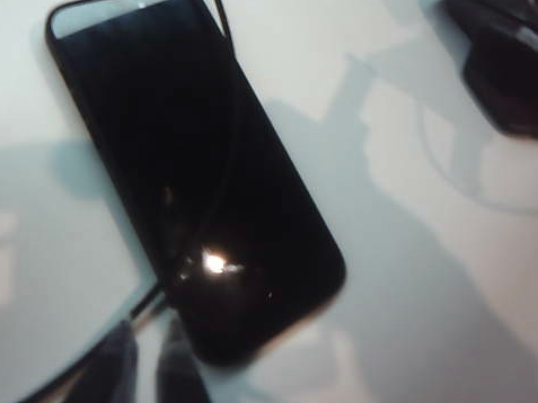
**Question:** Would the gripper be moving toward the dark mouse if it traveled left?
**Answer:** No.

**Question:** in the photo, does the phone have to go down or up to get to the dark mouse?
**Answer:** up

**Question:** If the dark mouse were picked up and set down at the phone, which way would it have moved across the image: left or right?
**Answer:** left

**Question:** Quick one: is the phone closer to the lens than the dark mouse, or farther?
**Answer:** closer

